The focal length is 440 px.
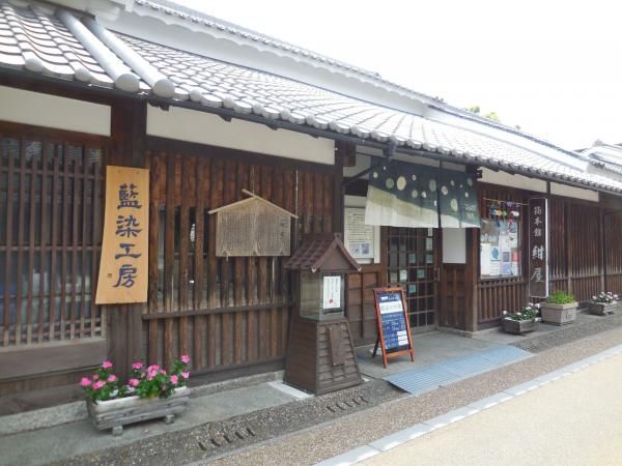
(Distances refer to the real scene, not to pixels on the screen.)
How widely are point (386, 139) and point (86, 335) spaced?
176 inches

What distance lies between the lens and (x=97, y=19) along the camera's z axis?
265 inches

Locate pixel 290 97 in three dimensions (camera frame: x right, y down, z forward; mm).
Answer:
(-303, -2028, 6582)

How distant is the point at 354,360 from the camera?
6410mm

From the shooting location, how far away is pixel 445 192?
8375 mm

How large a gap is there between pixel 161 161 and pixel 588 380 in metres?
7.08

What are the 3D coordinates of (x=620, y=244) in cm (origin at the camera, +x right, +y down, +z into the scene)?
(1103, 43, 1566)

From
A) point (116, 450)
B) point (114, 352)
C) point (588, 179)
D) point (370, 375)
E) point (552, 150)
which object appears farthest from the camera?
point (552, 150)

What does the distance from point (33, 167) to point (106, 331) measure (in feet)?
6.37

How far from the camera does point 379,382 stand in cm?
650

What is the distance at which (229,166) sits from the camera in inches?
235

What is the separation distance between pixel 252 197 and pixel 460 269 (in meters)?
5.79

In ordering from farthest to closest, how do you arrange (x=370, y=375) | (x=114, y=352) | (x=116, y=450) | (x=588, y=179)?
(x=588, y=179)
(x=370, y=375)
(x=114, y=352)
(x=116, y=450)

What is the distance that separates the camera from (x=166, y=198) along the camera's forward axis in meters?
5.46

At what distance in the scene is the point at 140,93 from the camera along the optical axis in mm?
4129

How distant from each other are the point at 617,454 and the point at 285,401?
3.60 meters

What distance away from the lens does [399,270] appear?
9469mm

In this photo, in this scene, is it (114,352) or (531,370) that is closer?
(114,352)

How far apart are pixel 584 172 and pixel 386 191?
438 inches

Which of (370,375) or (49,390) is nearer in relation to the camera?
(49,390)

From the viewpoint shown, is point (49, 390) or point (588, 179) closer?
point (49, 390)

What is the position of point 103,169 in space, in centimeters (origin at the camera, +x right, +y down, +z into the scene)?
(-236, -73, 500)

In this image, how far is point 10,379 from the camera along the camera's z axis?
4.41m
